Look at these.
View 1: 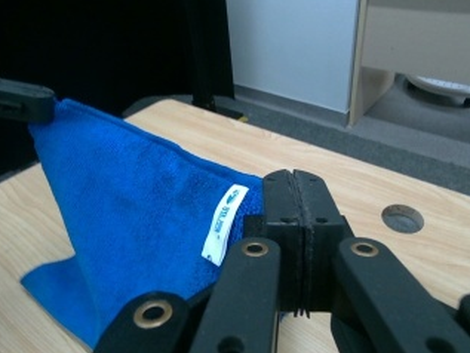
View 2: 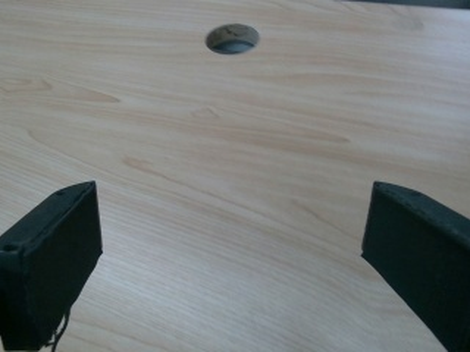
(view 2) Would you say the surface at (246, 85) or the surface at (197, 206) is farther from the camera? The surface at (246, 85)
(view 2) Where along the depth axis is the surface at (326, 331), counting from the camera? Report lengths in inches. 6.1 in
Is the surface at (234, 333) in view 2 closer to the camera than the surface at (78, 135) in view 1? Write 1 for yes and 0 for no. 1
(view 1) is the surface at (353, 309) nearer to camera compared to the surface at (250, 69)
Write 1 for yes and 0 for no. 1
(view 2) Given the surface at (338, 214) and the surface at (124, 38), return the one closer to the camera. The surface at (338, 214)
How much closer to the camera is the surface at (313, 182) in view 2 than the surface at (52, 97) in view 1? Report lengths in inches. 2.3 in
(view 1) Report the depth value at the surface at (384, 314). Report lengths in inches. 1.9 in
